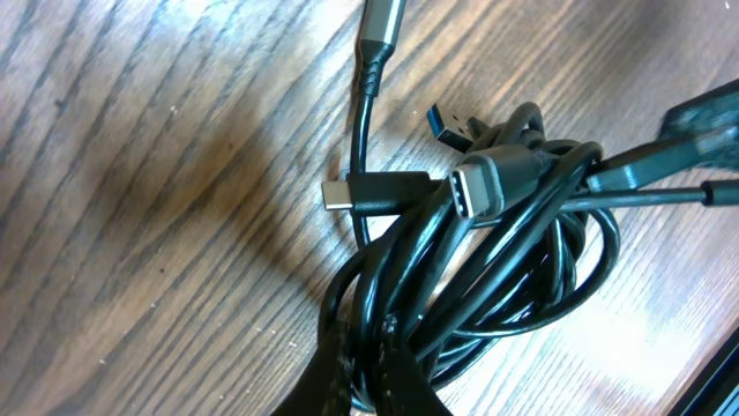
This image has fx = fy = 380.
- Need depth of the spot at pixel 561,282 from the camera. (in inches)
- roughly 4.3 in
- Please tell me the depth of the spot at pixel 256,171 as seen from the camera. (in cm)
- roughly 11.9 cm
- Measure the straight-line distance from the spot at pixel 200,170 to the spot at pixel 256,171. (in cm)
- roughly 1.7 cm
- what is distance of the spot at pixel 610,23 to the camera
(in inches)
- roughly 5.9 in
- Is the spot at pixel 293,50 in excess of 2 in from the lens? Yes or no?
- yes
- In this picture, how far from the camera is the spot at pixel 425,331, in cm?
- roughly 9.3 cm
